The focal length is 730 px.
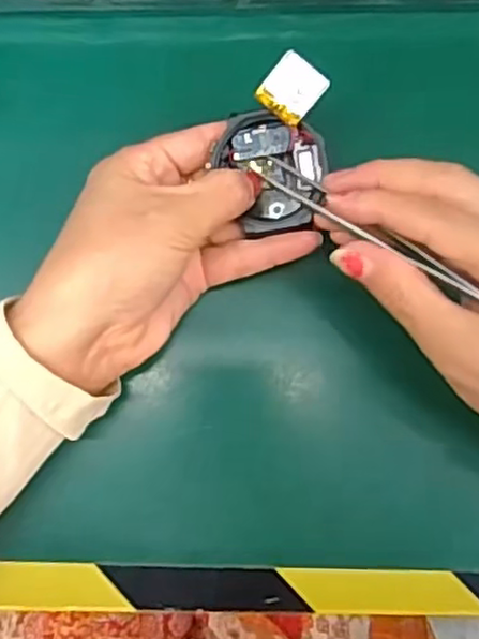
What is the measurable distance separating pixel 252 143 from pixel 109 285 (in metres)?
0.091

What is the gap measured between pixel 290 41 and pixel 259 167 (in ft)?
0.263

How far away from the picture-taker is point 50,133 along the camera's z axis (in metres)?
0.331

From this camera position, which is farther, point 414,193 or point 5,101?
point 5,101

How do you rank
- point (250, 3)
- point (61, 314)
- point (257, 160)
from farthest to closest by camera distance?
point (250, 3)
point (257, 160)
point (61, 314)

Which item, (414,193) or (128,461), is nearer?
(414,193)

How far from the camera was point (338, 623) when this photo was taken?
0.495 m

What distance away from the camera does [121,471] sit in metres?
0.317

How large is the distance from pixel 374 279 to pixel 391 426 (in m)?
0.088

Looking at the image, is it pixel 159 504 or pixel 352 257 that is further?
pixel 159 504

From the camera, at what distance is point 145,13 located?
1.098 feet

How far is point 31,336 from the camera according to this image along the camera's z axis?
25.3 cm

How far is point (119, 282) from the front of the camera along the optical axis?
257 mm

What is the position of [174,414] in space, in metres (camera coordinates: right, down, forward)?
(-0.029, 0.041, 0.321)

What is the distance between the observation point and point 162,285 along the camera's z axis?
272 mm

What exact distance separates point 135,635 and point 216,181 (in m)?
0.320

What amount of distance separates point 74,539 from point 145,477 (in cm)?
3.8

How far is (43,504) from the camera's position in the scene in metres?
0.307

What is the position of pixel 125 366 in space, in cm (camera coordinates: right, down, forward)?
(-4.4, 1.8, 28.0)

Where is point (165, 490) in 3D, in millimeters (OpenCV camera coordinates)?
(-32, 73, 317)

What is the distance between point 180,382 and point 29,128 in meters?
0.136

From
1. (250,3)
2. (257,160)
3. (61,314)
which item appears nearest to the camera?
(61,314)

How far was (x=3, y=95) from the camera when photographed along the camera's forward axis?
329mm
